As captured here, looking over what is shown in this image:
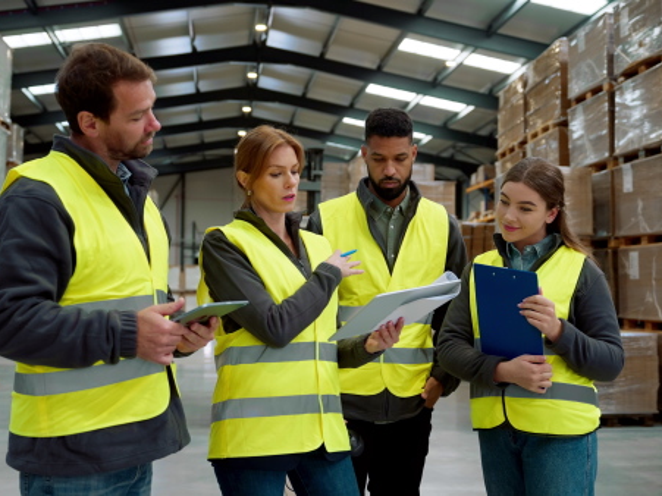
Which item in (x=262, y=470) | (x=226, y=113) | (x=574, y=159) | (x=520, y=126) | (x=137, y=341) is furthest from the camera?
(x=226, y=113)

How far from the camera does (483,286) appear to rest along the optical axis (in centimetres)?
230

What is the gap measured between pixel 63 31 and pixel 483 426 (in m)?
14.3

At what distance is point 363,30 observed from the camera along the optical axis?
15.6 m

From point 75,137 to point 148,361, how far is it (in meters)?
0.60

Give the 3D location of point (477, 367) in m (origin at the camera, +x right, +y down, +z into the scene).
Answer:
(0.46, 0.38, 2.40)

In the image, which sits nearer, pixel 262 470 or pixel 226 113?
pixel 262 470

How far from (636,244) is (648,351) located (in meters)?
1.24

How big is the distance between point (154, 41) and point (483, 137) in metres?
9.23

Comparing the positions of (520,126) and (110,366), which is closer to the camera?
(110,366)

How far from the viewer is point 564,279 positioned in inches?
95.7

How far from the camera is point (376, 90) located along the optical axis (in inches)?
762

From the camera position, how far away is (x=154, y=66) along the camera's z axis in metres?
17.1

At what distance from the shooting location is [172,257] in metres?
33.5

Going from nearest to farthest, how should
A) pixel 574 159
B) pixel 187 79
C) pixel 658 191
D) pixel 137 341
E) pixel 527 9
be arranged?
pixel 137 341 < pixel 658 191 < pixel 574 159 < pixel 527 9 < pixel 187 79

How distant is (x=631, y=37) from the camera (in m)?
7.47

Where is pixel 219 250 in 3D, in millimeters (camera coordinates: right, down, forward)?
(-315, 6, 2166)

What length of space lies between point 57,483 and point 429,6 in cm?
1294

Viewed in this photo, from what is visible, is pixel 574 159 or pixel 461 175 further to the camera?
pixel 461 175

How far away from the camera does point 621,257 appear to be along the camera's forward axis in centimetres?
793

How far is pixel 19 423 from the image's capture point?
1761 millimetres

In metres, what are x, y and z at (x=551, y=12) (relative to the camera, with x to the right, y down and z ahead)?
(3.71, -3.97, 12.78)

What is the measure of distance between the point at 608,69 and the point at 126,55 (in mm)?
6988
